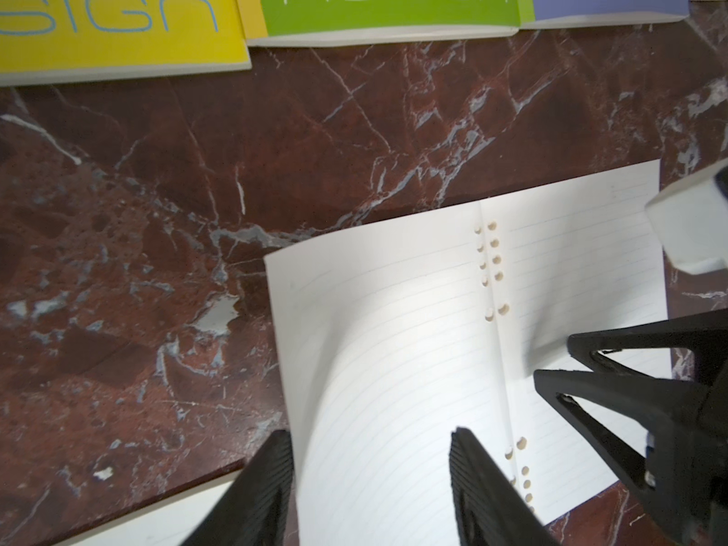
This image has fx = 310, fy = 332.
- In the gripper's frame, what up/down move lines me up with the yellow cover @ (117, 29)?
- Shift 4.4 inches up.
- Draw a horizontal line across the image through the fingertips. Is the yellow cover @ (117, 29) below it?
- No.
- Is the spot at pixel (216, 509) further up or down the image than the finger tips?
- In the image, the spot at pixel (216, 509) appears further down.
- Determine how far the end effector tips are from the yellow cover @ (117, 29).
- 6.7 inches away.
